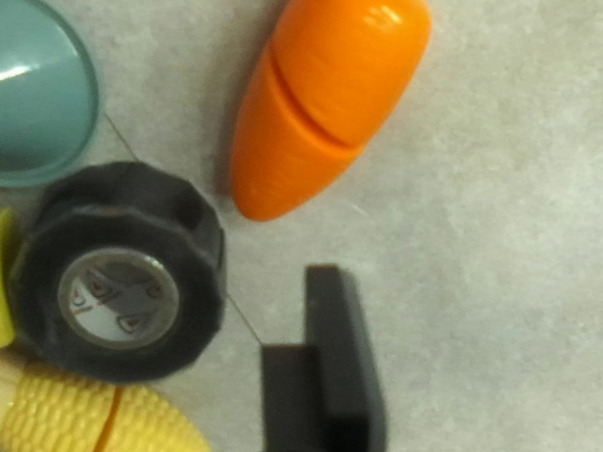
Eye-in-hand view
How far from pixel (514, 432) is the black knob at pixel (120, 285)?
[a] 71 mm [b] 144 mm [c] 35 mm

[b]

What's the depth of the carrot at pixel (337, 65) in this frame?
[a] 541 mm [b] 137 mm [c] 343 mm [d] 217 mm

[d]

Guess how far pixel (274, 358) is from the lens.
[a] 136 mm [b] 70 mm

[a]

checking depth order, pixel (514, 432) or the black knob at pixel (120, 285) nearer the camera?
[a] the black knob at pixel (120, 285) [b] pixel (514, 432)

[a]

